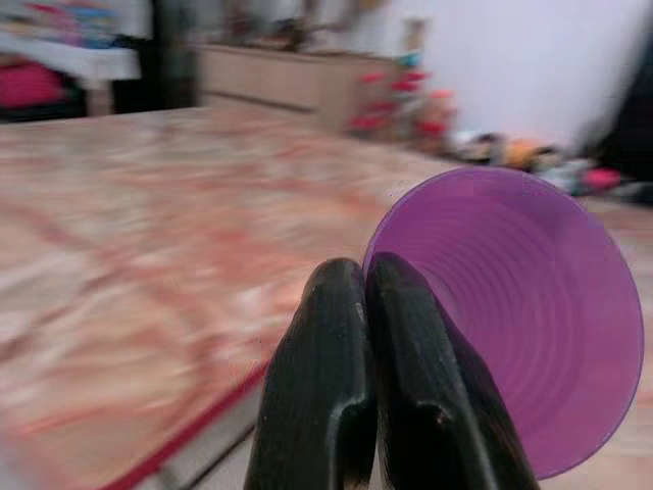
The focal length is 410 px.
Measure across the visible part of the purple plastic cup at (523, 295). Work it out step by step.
True span ≈ 7.3 cm
Opposite edges: (428, 181), (624, 416)
Span in the image = sqrt((624 - 428)^2 + (416 - 181)^2) = 306 px
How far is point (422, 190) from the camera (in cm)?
11.5
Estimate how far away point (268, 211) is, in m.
0.52
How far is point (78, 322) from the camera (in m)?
0.30
